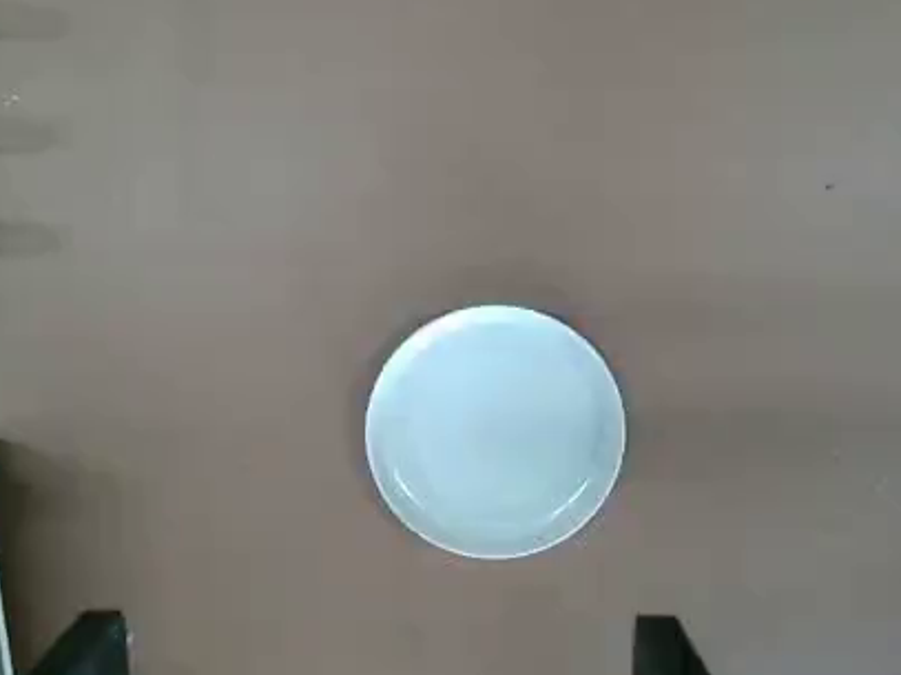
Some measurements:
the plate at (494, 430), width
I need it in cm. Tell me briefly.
Edge to edge, the plate at (494, 430) spans 18.5 cm.
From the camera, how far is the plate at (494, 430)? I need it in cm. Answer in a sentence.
The picture puts the plate at (494, 430) at a depth of 62.2 cm.
